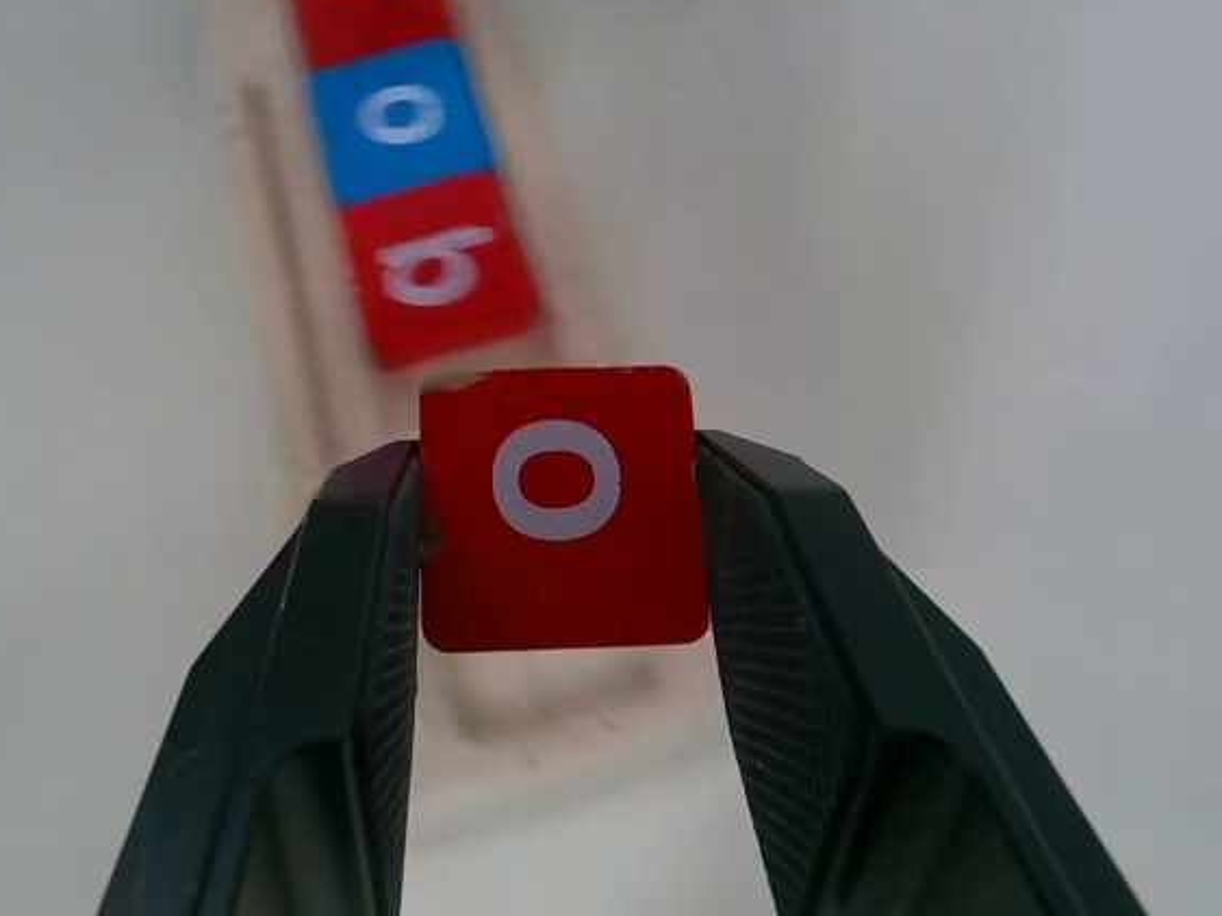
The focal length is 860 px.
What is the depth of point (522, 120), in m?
0.182
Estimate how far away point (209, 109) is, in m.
0.193
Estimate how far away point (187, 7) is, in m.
0.204
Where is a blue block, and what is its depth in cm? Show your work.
Pixel: (400, 118)
Edge pixels: (322, 140), (475, 100)
Size in pixels = √((475 - 322)² + (140 - 100)²) = 158 px
Physical size ≈ 3.2 cm
Distance from the camera = focal length · physical size / size in pixels = 860 · 3.2 / 158 = 17.4 cm
